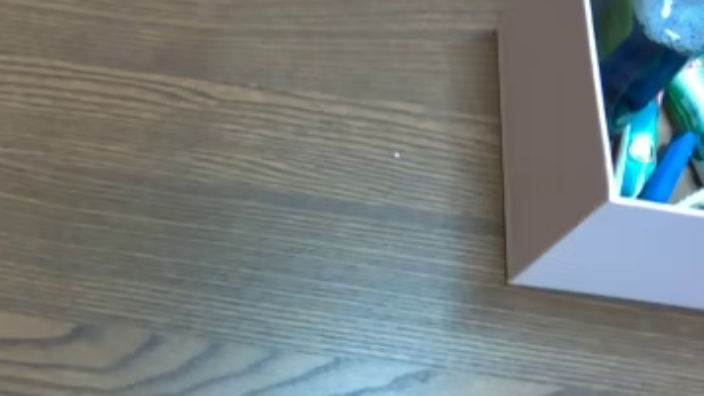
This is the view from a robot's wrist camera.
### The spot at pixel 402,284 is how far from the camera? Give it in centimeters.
Approximately 35.3 centimeters

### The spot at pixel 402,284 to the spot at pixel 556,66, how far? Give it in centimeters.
Approximately 13.5 centimeters

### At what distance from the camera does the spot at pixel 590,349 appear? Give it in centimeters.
Approximately 35.6 centimeters

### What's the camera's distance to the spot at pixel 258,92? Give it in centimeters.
Approximately 39.5 centimeters

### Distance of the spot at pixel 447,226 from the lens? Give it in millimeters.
Approximately 374 millimeters

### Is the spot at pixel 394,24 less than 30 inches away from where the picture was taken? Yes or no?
Yes

